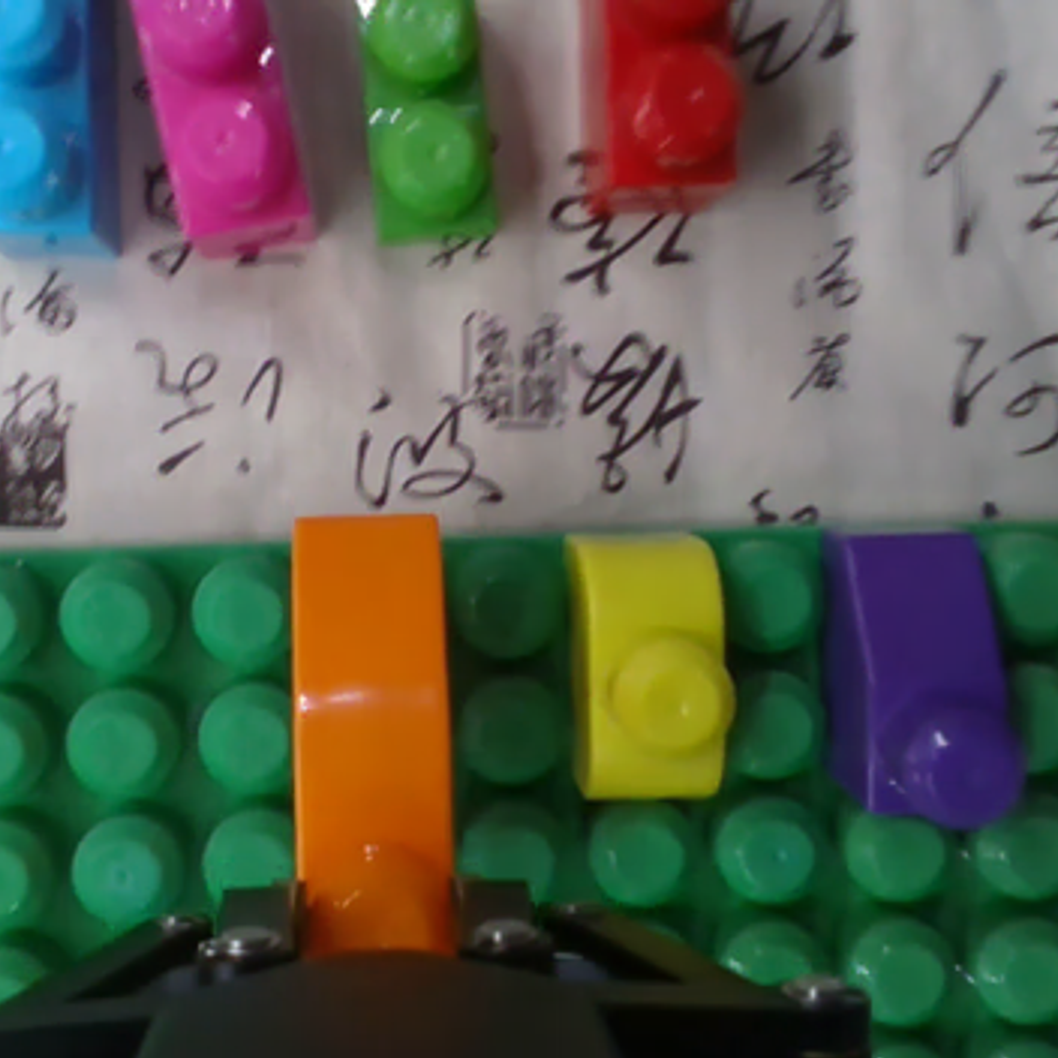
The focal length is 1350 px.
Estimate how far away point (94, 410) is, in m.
0.361
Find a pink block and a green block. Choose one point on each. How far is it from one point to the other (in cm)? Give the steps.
Pink block: pixel (220, 103), depth ~ 30.5 cm
Green block: pixel (428, 121), depth ~ 32.6 cm
Offset in the image plane ~ 4.7 cm
Depth offset = 32.6 - 30.5 = 2.1 cm
Distance = sqrt(offset in the image plane**2 + depth offset**2) = sqrt(4.7**2 + 2.1**2) = 5.1 cm
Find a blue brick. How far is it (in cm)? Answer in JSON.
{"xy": [34, 136], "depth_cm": 30.4}
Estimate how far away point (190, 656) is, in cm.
34.1
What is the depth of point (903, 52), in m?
0.366
